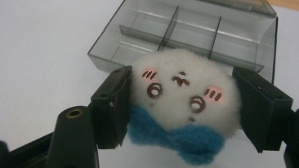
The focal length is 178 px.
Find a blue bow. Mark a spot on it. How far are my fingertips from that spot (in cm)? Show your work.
Where the fingertips would meet: at (178, 80), depth ≈ 11.2 cm
Blue bow: at (199, 141), depth ≈ 6.9 cm
Ahead = object depth - fingertip depth = 6.9 - 11.2 = -4.3 cm
Right of the fingertips ≈ 0.5 cm
Down from the fingertips ≈ 2.1 cm
Straight-line distance = √(ahead² + right² + down²) = √((-4.3)² + 0.5² + 2.1²) = 4.8 cm
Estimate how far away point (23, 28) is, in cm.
25.8
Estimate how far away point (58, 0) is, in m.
0.287
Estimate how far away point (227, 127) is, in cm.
7.4
